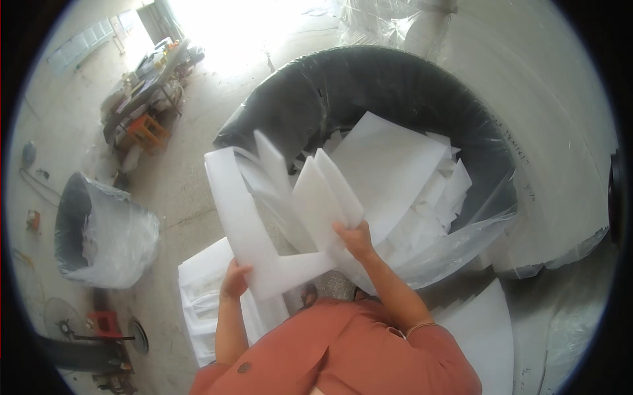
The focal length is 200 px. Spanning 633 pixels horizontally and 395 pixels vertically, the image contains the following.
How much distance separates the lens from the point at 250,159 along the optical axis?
2.268 ft

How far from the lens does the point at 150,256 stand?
4.611 ft

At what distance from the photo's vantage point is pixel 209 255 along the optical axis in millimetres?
1163

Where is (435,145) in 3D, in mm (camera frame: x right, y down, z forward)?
(580, -255, 815)

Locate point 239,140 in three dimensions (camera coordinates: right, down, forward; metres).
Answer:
(-0.268, -0.209, 0.676)

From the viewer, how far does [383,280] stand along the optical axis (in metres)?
0.405

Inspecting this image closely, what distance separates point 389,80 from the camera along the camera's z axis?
85.0 cm

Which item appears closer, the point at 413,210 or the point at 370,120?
the point at 413,210

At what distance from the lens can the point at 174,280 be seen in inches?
55.32

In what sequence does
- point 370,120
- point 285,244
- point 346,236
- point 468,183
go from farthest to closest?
point 285,244
point 370,120
point 468,183
point 346,236

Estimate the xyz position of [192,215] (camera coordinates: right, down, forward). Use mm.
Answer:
(-1164, 165, 1693)

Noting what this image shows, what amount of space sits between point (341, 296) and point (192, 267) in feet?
3.328

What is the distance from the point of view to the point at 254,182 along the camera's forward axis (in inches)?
24.09

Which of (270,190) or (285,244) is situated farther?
(285,244)

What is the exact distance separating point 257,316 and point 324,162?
752mm

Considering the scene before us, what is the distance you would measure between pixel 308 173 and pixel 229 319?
1.402ft

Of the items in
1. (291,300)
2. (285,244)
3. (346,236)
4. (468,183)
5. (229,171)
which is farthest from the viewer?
(285,244)

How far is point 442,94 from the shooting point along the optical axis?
72.7cm

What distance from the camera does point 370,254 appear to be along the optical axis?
426 millimetres

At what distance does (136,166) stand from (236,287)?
9.393ft

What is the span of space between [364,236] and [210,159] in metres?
0.523

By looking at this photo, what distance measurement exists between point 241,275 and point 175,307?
1.496m
